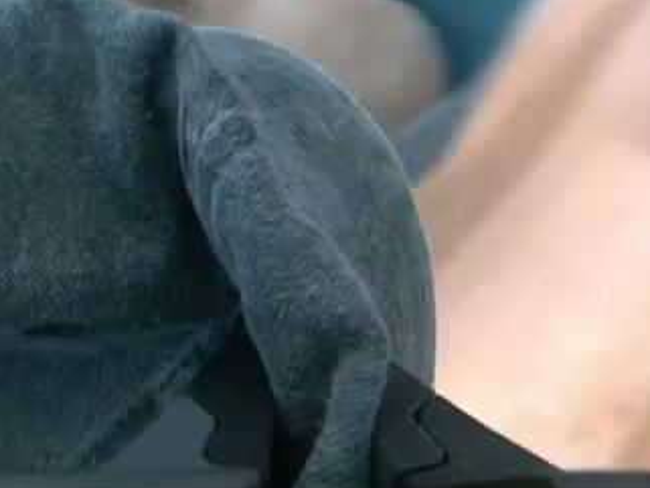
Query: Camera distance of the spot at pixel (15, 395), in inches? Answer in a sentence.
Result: From the lens, the spot at pixel (15, 395) is about 5.1 inches away.
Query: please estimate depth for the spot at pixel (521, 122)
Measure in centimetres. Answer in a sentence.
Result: The camera sees the spot at pixel (521, 122) at a depth of 41.4 centimetres.
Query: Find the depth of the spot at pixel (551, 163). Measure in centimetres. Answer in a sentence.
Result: The spot at pixel (551, 163) appears at a camera distance of 39.6 centimetres.
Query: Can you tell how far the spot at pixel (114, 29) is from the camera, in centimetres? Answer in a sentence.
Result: The range from the camera to the spot at pixel (114, 29) is 11.9 centimetres.
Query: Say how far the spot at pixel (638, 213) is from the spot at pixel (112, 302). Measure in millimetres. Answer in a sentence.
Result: Between the spot at pixel (638, 213) and the spot at pixel (112, 302), the distance is 332 millimetres.
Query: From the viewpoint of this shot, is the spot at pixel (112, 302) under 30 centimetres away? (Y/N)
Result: Y
